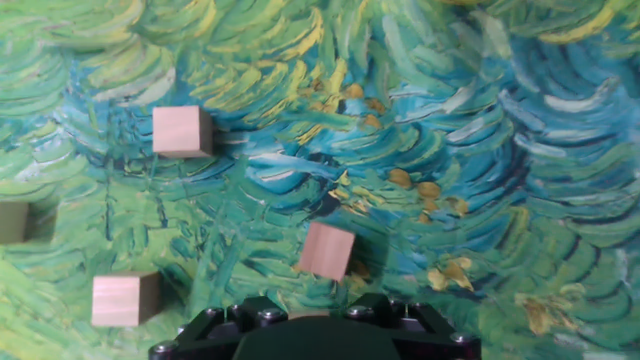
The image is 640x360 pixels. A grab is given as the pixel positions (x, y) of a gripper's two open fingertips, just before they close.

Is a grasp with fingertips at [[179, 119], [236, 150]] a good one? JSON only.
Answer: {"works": false, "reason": "finger_hits_object"}

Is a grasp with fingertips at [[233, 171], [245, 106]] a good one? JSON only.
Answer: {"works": false, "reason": "misses"}

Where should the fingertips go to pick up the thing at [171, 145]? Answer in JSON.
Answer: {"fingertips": [[150, 135], [226, 133]]}

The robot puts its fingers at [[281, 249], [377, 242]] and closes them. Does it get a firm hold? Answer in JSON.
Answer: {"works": true}

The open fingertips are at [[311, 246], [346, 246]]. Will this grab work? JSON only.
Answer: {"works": false, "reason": "too_narrow"}

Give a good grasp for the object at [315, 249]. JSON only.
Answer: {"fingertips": [[291, 237], [365, 260]]}

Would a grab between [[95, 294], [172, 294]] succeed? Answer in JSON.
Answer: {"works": true}

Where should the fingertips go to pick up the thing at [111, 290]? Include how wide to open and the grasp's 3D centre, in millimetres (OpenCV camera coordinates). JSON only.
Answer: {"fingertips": [[128, 250], [148, 338]], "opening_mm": 60, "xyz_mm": [-123, 79, 303]}

